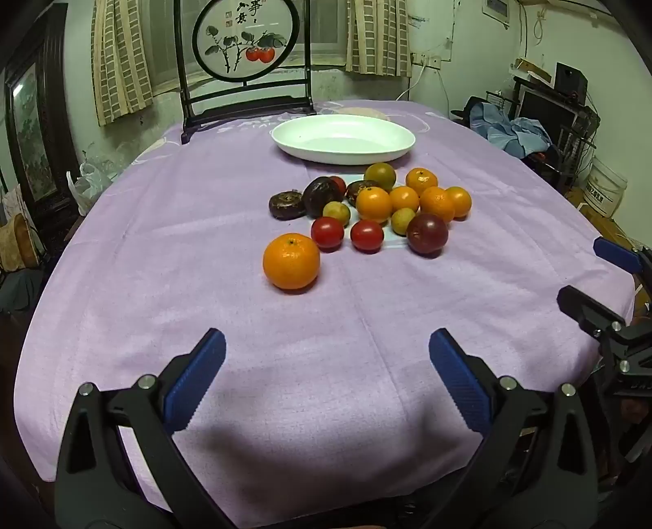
(1) Give the depth of pixel column 410, row 462 relative to the camera.
Solution: 4.0 in
(2) How far is pixel column 404, row 69 from me, looking through this camera?
Solution: 36.3 in
(3) Pixel column 308, row 132 from pixel column 410, row 462, distance?
Solution: 20.9 in
